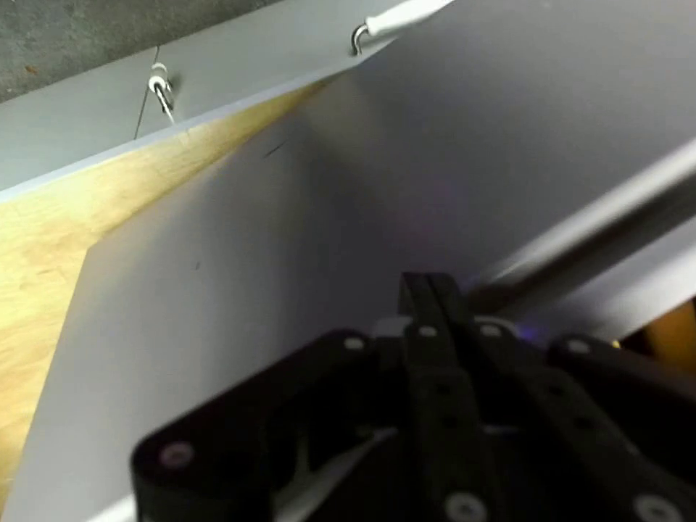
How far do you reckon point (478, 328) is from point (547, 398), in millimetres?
36
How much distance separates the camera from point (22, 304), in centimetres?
49.1
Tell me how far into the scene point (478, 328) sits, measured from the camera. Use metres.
0.133
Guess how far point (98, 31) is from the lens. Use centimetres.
134.3
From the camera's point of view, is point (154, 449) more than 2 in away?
yes
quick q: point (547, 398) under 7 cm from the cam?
no
